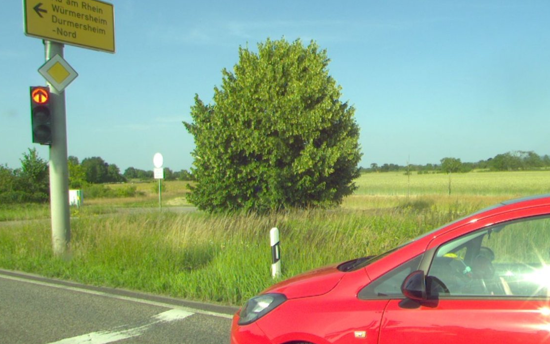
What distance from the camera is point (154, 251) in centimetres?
880

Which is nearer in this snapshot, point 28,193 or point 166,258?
point 166,258

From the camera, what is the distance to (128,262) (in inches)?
347

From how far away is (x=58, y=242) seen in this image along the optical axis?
406 inches

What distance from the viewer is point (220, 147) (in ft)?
58.3

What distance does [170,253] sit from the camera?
8.57 m

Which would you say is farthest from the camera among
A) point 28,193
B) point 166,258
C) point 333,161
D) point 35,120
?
point 28,193

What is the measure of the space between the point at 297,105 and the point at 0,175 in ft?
72.8

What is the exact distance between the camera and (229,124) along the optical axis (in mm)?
17780

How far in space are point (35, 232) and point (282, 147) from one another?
807 cm

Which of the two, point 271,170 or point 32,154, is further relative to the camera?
point 32,154

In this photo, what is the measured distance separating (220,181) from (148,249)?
29.7 ft

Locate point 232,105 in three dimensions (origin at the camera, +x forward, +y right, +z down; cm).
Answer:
(1750, -150, -229)

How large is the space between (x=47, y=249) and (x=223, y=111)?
882 cm

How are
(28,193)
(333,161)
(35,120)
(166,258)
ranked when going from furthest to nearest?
(28,193) > (333,161) > (35,120) > (166,258)

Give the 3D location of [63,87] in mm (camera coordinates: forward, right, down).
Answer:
(10667, -4489, -1733)

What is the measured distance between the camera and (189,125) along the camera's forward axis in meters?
18.7

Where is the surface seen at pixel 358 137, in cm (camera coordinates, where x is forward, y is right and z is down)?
(1943, 341, -136)

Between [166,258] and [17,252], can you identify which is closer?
[166,258]

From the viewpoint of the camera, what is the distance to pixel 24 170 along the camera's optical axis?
31.5 meters

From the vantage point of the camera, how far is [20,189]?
30754 mm

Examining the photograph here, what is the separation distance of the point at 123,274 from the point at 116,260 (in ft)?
3.29

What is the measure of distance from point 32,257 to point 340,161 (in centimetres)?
1131
